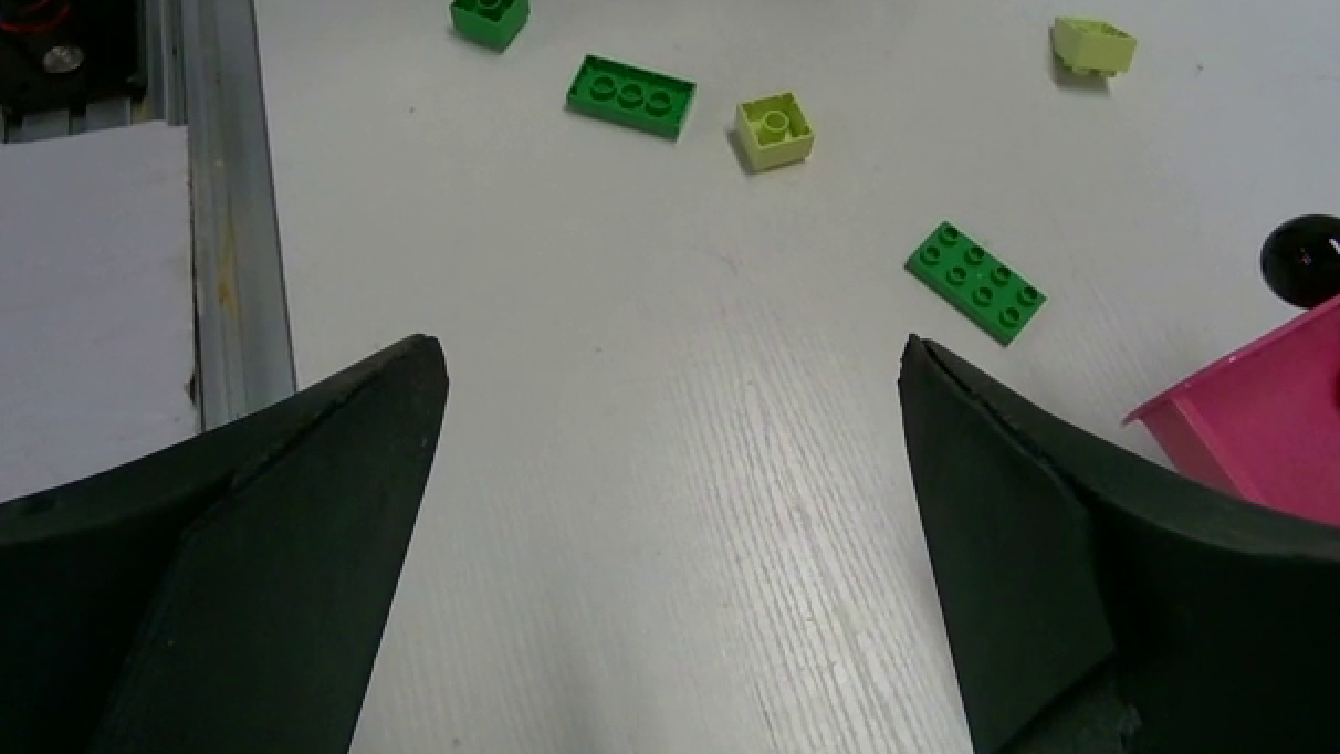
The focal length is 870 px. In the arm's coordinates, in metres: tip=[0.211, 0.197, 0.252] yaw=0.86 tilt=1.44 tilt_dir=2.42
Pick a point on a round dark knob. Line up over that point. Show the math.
Round dark knob: pixel (1314, 259)
Spot straight below the gripper: (639, 607)
Offset right in the image ≈ 0.204 m
Offset up in the image ≈ 0.078 m
Image right, in the arm's axes = (cos(yaw), sin(yaw)) = (cos(0.86), sin(0.86)) = (0.652, 0.758)
Image up, in the arm's axes = (-sin(yaw), cos(yaw)) = (-0.758, 0.652)
Move = offset right · image right + offset up · image up = 0.204 · (0.652, 0.758) + 0.078 · (-0.758, 0.652) = (0.074, 0.205) m
Target = tip + move = (0.211, 0.197) + (0.074, 0.205) = (0.285, 0.402) m
Distance to move = √(0.074² + 0.205²) = 0.218 m
Lined up before the move (within 0.02 m)? 0.218 ≥ 0.02, so no
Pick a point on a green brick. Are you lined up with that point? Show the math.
Green brick: pixel (951, 262)
Spot straight below the gripper: (639, 607)
Offset right in the image ≈ 0.148 m
Offset up in the image ≈ 0.163 m
Image right, in the arm's axes = (cos(yaw), sin(yaw)) = (cos(0.86), sin(0.86)) = (0.652, 0.758)
Image up, in the arm's axes = (-sin(yaw), cos(yaw)) = (-0.758, 0.652)
Move = offset right · image right + offset up · image up = 0.148 · (0.652, 0.758) + 0.163 · (-0.758, 0.652) = (-0.027, 0.218) m
Target = tip + move = (0.211, 0.197) + (-0.027, 0.218) = (0.184, 0.415) m
Distance to move = √((-0.027)² + 0.218²) = 0.220 m
Lined up (within 0.02 m)? 0.220 ≥ 0.02, so no
